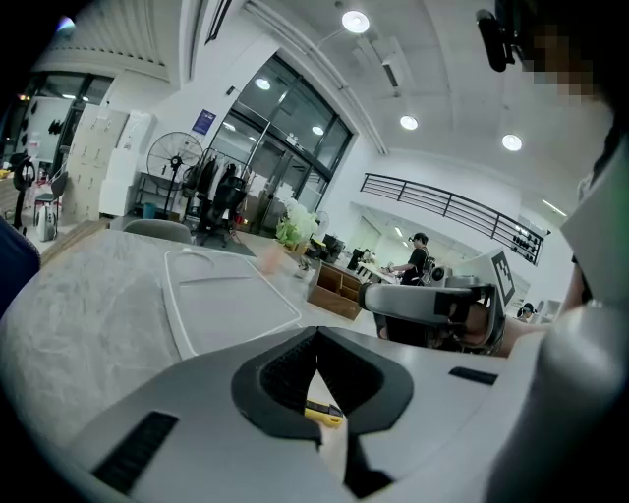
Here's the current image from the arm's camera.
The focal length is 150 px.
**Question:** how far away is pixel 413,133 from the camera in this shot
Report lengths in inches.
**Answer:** ~129.1 inches.

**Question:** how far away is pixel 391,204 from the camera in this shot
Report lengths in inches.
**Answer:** ~176.0 inches.

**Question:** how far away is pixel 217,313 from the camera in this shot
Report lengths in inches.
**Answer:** ~7.5 inches.

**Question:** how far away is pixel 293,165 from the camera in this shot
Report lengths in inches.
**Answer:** ~145.0 inches.

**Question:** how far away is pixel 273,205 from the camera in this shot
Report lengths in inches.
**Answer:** ~152.5 inches.

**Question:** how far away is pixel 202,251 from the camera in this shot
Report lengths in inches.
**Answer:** ~12.2 inches.

